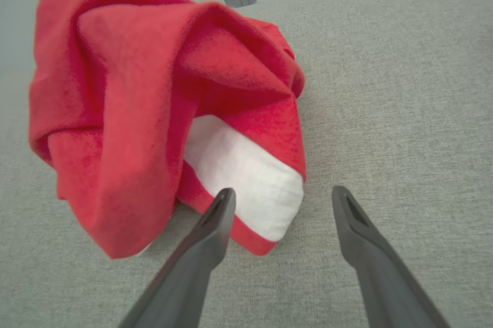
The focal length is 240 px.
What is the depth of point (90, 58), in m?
0.107
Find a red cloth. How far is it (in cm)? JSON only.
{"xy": [149, 62], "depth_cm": 8.8}
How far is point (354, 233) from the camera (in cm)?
8.2
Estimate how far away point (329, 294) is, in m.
0.132
